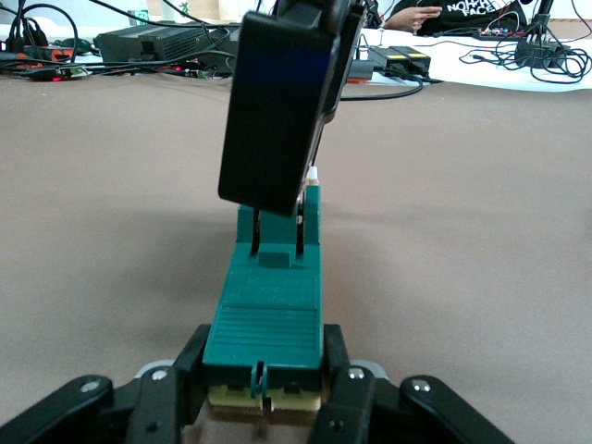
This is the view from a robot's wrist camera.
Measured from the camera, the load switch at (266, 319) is 0.14 m away.
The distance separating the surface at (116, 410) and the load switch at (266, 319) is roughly 0.06 m.
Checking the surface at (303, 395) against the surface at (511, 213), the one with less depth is the surface at (303, 395).
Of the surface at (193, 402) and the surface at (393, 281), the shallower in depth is the surface at (193, 402).
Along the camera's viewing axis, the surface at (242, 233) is 0.18 m out.
